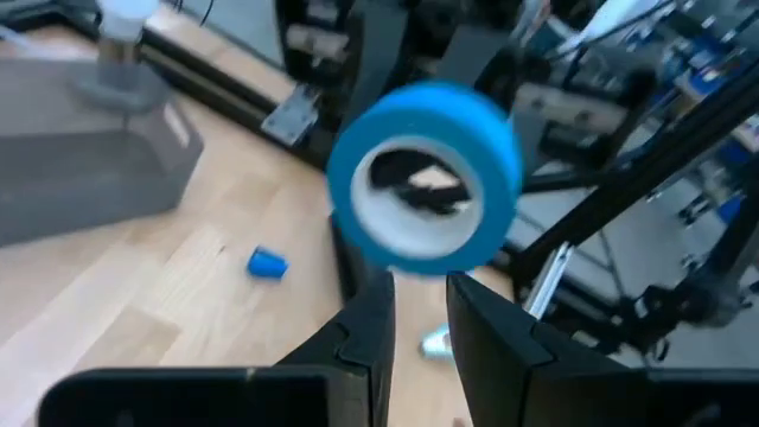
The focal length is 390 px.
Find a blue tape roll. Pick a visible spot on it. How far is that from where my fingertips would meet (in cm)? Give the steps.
Where the fingertips would meet: at (418, 285), depth: about 11.0 cm
Blue tape roll: at (435, 119), depth: about 10.8 cm
Forward = object depth - fingertip depth = 10.8 - 11.0 = -0.2 cm
Right of the fingertips: about 0.5 cm
Down from the fingertips: about -4.7 cm
Straight-line distance = sqrt(forward^2 + right^2 + down^2) = sqrt((-0.2)^2 + 0.5^2 + (-4.7)^2) = 4.7 cm
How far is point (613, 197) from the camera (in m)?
0.481
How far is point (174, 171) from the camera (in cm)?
36.1
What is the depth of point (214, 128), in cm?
50.1
